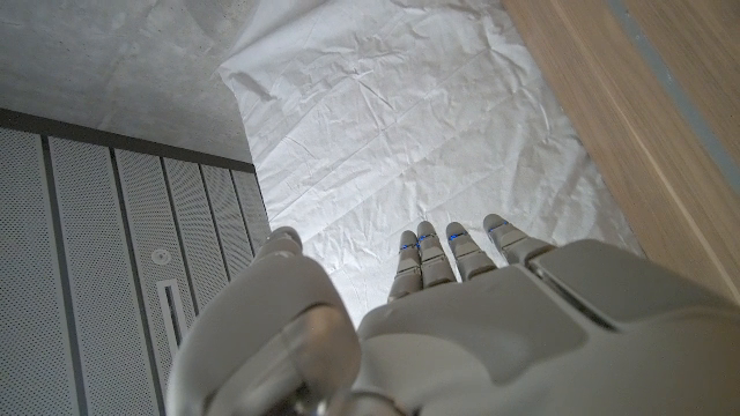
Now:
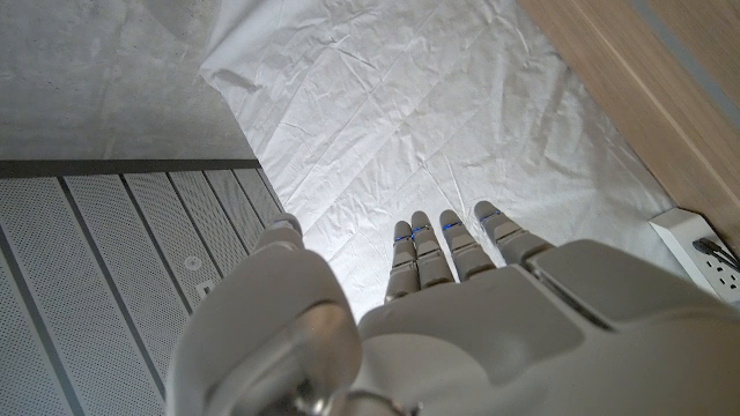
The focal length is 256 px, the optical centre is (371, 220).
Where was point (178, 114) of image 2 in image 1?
[188, 104]
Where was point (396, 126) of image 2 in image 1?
[402, 169]
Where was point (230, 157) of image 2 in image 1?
[231, 157]
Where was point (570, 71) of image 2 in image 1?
[589, 158]
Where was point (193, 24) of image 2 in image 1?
[224, 25]
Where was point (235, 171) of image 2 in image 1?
[232, 172]
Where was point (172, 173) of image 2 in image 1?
[167, 160]
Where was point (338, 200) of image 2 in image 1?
[327, 229]
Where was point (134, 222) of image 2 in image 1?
[110, 200]
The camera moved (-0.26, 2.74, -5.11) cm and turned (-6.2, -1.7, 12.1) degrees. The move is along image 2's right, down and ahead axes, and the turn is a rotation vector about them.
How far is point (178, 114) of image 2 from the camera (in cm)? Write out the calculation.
Same point in image 1: (188, 104)
Lens distortion: small, but non-square pixels can throw off triangulation
Depth by eye: about 130.4 cm
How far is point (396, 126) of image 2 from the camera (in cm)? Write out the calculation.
Same point in image 1: (402, 169)
Lens distortion: small
Corrected for the turn = (402, 169) rotated by (6.2, 1.7, -12.1) degrees = (396, 133)
Shift in y = 133 - 126 = 7 px, too small to triangulate
Depth by eye: about 68.2 cm
